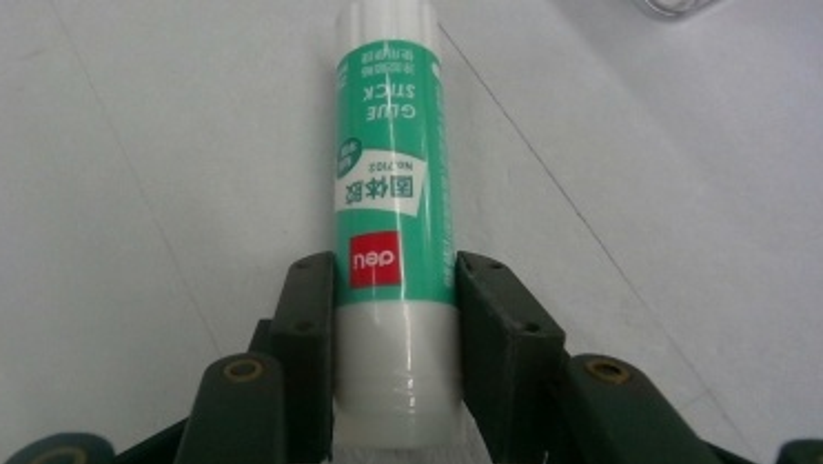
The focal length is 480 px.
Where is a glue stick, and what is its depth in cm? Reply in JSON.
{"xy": [395, 311], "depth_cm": 7.6}
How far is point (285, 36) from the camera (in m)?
0.13
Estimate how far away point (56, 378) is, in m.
0.11
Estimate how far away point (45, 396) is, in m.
0.11
